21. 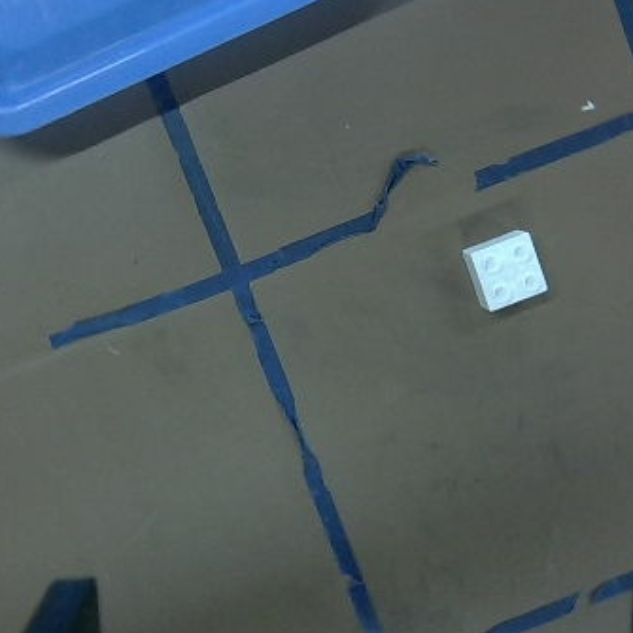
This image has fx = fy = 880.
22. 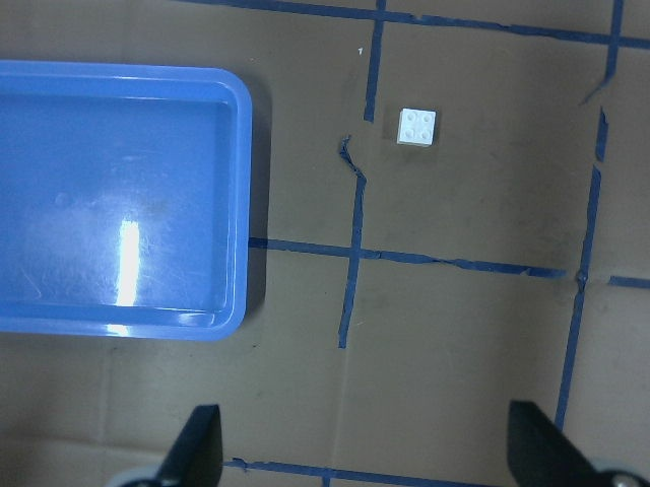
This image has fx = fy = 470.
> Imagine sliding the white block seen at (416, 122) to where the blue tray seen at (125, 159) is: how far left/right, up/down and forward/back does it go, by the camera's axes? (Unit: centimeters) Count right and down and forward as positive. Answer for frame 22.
[-29.2, 3.2, 2.3]
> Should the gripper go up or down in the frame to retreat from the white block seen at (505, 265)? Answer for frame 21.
down
